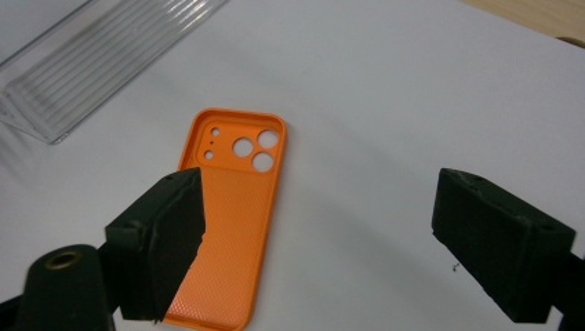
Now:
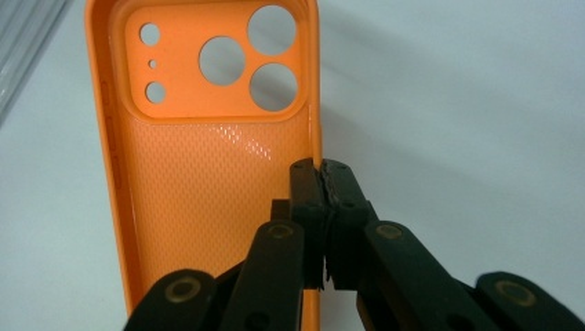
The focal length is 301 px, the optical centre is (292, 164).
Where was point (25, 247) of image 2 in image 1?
[52, 217]
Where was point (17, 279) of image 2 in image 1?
[35, 240]
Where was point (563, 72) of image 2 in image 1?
[429, 149]
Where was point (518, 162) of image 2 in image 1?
[402, 198]
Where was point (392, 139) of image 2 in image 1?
[326, 175]
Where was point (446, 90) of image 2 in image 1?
[362, 150]
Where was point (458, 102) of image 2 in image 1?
[369, 158]
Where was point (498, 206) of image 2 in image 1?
[389, 225]
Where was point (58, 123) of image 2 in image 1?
[110, 137]
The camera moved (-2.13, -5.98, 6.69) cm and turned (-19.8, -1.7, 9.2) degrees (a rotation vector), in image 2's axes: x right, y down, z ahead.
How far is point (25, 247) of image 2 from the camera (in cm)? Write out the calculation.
In image 1: (52, 217)
Lens distortion: small
Corrected for the turn = (52, 217) rotated by (19.8, 1.7, -9.2) degrees = (74, 148)
Disparity in y = 148 - 247 = -99 px
Pixels from centre = 148 - 164 = -16 px
Depth = (focal length × move down - pixels from centre × move ahead) / disparity = (301 × (-5.98) - (-16) × 6.69) / (-99) = (-1799.98 - (-107.04)) / (-99) = -1692.94 / (-99) = 17.1 cm
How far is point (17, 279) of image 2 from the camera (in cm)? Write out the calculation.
In image 1: (35, 240)
Lens distortion: small
Corrected for the turn = (35, 240) rotated by (19.8, 1.7, -9.2) degrees = (68, 171)
Disparity in y = 171 - 279 = -108 px
Pixels from centre = 171 - 164 = 7 px
Depth = (focal length × move down - pixels from centre × move ahead) / disparity = (301 × (-5.98) - 7 × 6.69) / (-108) = (-1799.98 - 46.83) / (-108) = -1846.81 / (-108) = 17.1 cm
